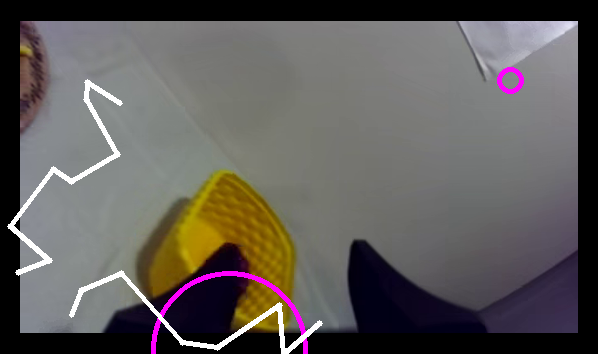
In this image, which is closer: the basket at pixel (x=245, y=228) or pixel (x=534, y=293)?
Of pixel (x=534, y=293) and the basket at pixel (x=245, y=228), the one nearer the lens is the basket at pixel (x=245, y=228).
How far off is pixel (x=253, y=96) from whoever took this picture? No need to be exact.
The z-distance from the camera to pixel (x=253, y=96) is 623 mm.
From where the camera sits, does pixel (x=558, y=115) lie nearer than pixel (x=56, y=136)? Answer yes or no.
no
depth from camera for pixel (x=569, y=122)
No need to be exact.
From the viewpoint of this photo, pixel (x=569, y=122) is 596 mm away.
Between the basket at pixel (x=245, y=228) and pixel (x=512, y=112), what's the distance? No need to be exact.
A string stretched from the basket at pixel (x=245, y=228) to pixel (x=512, y=112) would measure 607 mm.
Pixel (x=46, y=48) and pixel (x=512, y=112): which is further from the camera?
Of pixel (x=46, y=48) and pixel (x=512, y=112), the one sitting further away is pixel (x=512, y=112).
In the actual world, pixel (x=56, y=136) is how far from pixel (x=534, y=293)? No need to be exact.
The real-world distance between pixel (x=56, y=136) and pixel (x=534, y=293) is approximately 1231 mm.
